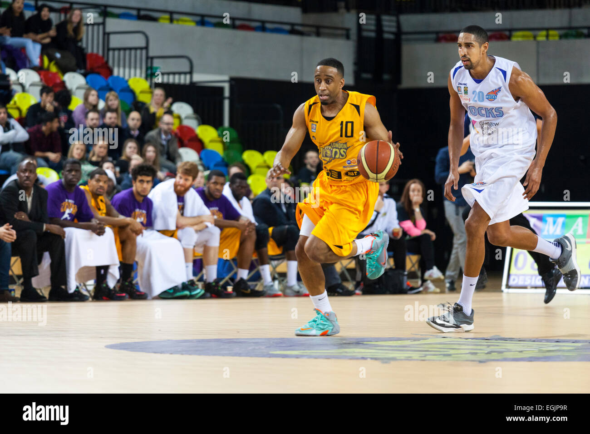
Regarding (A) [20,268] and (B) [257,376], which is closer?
(B) [257,376]

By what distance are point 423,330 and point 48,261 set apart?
4.76 meters

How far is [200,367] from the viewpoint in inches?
132

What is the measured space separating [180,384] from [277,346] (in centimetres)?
130

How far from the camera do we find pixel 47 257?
843 cm

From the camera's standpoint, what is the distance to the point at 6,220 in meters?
8.05

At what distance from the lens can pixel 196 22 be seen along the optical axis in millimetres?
17469

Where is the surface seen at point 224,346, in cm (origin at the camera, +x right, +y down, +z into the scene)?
(-38, 69, 418)

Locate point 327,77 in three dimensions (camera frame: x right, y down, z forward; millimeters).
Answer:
(207, -876, 4945)

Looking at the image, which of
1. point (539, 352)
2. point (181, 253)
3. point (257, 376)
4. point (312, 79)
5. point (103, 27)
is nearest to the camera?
point (257, 376)

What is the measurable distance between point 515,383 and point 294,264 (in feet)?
22.8

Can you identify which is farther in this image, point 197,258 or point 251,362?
point 197,258

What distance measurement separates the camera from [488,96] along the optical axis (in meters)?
5.20

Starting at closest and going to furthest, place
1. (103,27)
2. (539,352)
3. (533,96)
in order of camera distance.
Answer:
1. (539,352)
2. (533,96)
3. (103,27)

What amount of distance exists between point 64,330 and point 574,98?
13.8 metres

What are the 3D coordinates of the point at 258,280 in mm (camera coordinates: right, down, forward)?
(-518, 893, 11008)

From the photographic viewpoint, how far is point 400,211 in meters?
10.9

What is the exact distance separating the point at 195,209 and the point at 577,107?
33.6 ft

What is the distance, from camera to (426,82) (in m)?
17.9

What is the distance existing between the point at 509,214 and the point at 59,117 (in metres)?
7.93

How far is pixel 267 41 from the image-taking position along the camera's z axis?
17469 millimetres

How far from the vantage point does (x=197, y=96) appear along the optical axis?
16500 mm

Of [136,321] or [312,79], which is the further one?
[312,79]
